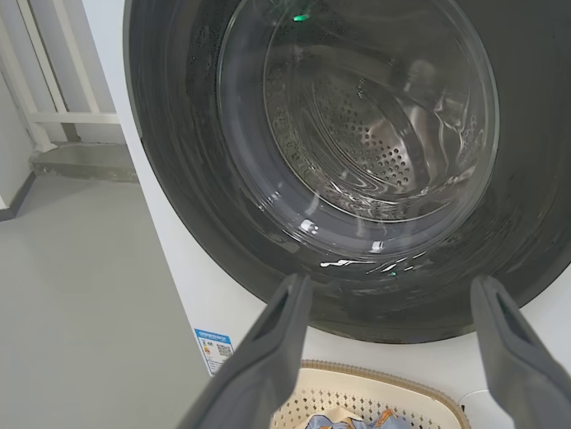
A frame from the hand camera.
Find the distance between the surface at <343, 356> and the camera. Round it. 0.54 meters
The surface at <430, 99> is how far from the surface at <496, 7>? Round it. 0.11 meters
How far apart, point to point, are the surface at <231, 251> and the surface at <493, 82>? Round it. 0.34 meters
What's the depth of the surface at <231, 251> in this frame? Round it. 0.50 meters
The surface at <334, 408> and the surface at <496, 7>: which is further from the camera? The surface at <334, 408>
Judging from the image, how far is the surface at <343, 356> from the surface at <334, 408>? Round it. 0.07 meters
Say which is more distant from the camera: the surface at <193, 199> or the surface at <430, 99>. The surface at <193, 199>
